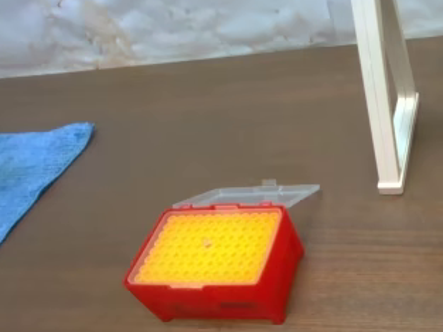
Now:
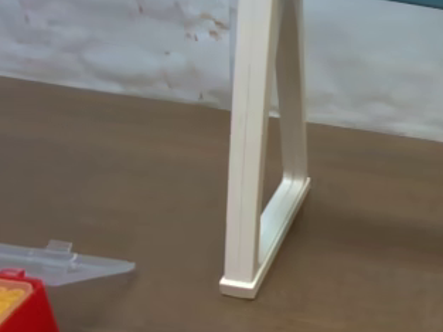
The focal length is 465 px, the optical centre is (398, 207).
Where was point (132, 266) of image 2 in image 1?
[318, 186]
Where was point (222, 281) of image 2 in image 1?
[379, 185]
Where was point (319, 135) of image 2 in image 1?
[415, 51]
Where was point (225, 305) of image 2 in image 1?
[385, 201]
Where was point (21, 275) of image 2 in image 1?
[271, 204]
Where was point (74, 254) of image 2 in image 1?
[279, 186]
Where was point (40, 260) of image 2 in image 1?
[262, 193]
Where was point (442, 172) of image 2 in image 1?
out of view
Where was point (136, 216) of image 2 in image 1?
[304, 151]
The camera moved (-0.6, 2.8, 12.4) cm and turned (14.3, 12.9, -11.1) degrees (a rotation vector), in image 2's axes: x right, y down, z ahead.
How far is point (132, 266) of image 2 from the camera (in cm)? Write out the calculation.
In image 1: (318, 186)
Lens distortion: small
Corrected for the turn = (318, 186) rotated by (-14.3, -12.9, 11.1) degrees = (196, 278)
Shift in x = 196 − 132 = 64 px
Pixels from centre = 196 − 398 = -202 px
Depth = (focal length × move right − pixels from centre × move ahead) ÷ shift = (465 × (-0.6) − (-202) × 12.4) ÷ 64 = (-279 − (-2504.8)) ÷ 64 = 2225.8 ÷ 64 = 34.8 cm
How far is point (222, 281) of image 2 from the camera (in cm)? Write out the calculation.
In image 1: (379, 185)
Lens distortion: small
Corrected for the turn = (379, 185) rotated by (-14.3, -12.9, 11.1) degrees = (263, 289)
Shift in x = 263 − 222 = 41 px
Pixels from centre = 263 − 398 = -135 px
Depth = (focal length × move right − pixels from centre × move ahead) ÷ shift = (465 × (-0.6) − (-135) × 12.4) ÷ 41 = (-279 − (-1674)) ÷ 41 = 1395 ÷ 41 = 34.0 cm
